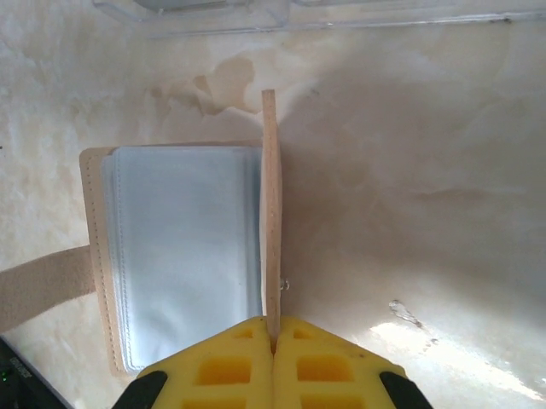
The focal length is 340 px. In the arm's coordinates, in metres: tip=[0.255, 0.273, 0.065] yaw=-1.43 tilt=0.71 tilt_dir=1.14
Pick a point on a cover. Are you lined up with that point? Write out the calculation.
Cover: at (270, 213)
Spot straight below the gripper: (351, 284)
Offset right in the picture: about -0.004 m
Offset up in the picture: about 0.033 m
Picture right, in the arm's axes = (cos(yaw), sin(yaw)) = (cos(-1.43), sin(-1.43)) = (0.140, -0.990)
Picture up, in the arm's axes = (-sin(yaw), cos(yaw)) = (0.990, 0.140)
Move = offset right * picture right + offset up * picture up = -0.004 * (0.140, -0.990) + 0.033 * (0.990, 0.140) = (0.032, 0.009) m
New position = tip + move = (0.255, 0.273) + (0.032, 0.009) = (0.287, 0.282) m
Length of the move = sqrt(0.032^2 + 0.009^2) = 0.033 m
Lined up (within 0.02 m)? 0.033 >= 0.02, so no
